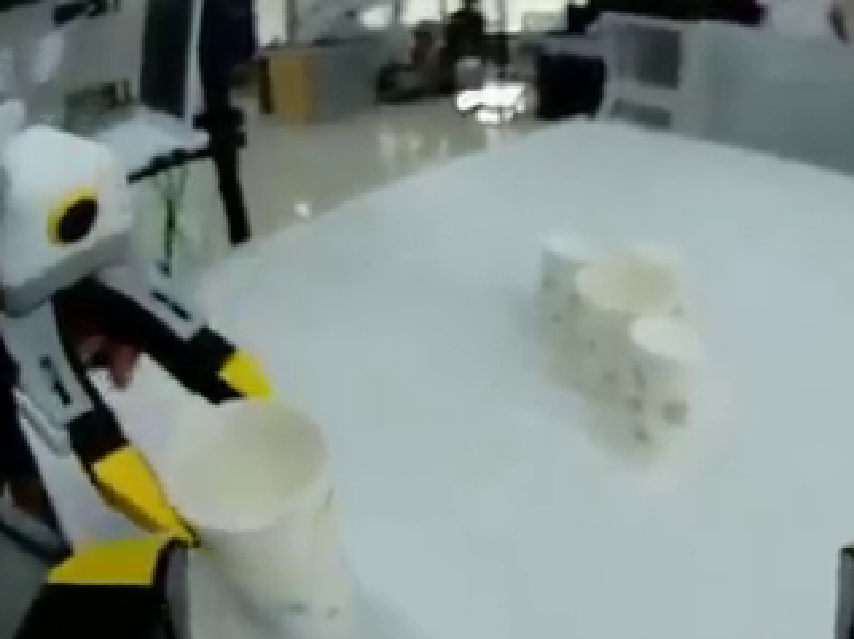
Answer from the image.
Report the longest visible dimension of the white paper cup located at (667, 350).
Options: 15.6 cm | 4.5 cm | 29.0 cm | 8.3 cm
8.3 cm
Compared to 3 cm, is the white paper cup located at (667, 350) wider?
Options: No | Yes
Yes
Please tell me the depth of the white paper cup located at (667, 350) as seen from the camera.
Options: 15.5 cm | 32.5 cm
32.5 cm
